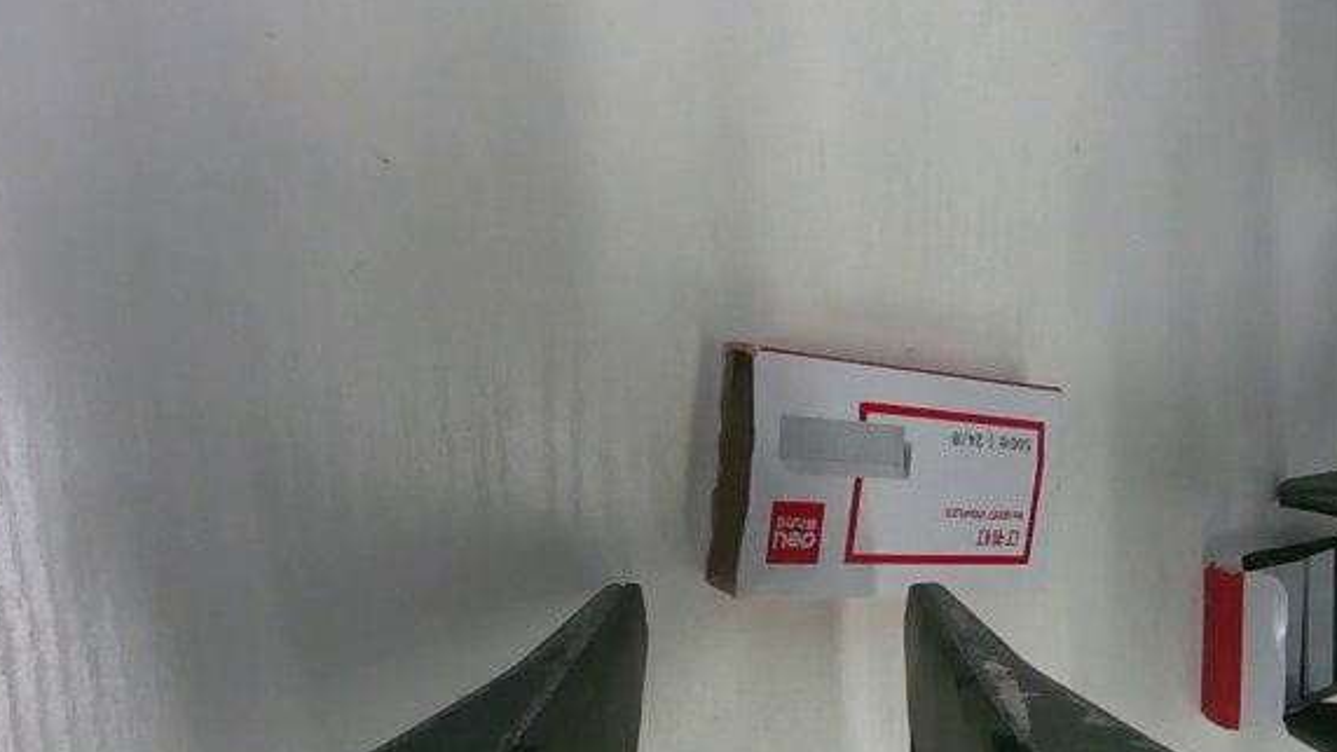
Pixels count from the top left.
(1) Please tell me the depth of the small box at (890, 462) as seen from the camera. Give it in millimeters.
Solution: 173mm
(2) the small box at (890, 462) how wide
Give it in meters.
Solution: 0.039m
